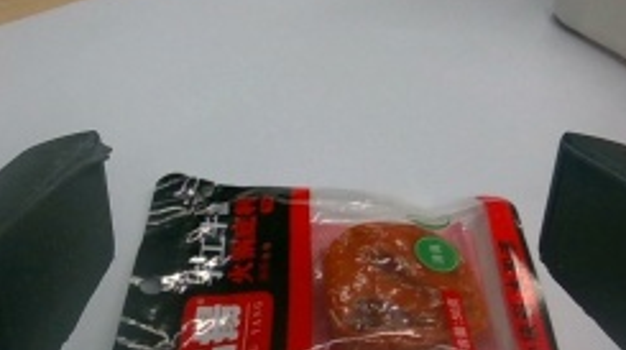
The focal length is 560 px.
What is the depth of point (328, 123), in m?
0.283
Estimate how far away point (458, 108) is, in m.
0.300
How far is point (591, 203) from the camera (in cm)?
8.6
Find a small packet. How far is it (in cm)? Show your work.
Position in the image: (318, 300)
Edge pixels: (123, 314), (545, 314)
Size in the image = 545 - 123 = 422 px
Physical size ~ 15.2 cm
Distance from the camera = focal length * physical size / size in the image = 560 * 15.2 / 422 = 20.2 cm
